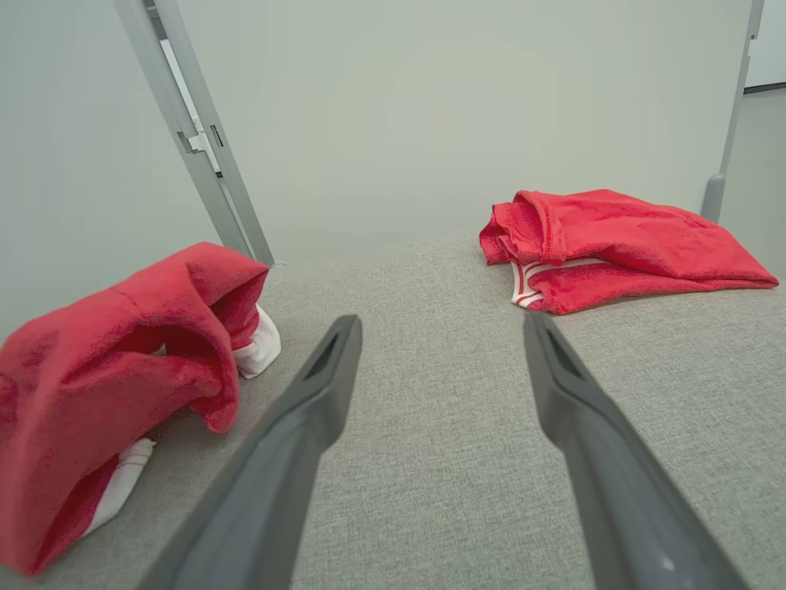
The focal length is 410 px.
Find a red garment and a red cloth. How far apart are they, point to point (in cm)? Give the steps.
Red garment: pixel (596, 247), depth ≈ 31.2 cm
Red cloth: pixel (76, 390), depth ≈ 17.7 cm
Gap across the image ≈ 29.8 cm
Depth gap = 31.2 - 17.7 = 13.5 cm
Straight-line distance = √(gap across the image² + depth gap²) = √(29.8² + 13.5²) = 32.7 cm
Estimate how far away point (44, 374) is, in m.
0.18
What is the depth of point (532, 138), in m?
0.76
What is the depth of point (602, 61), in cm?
71.8
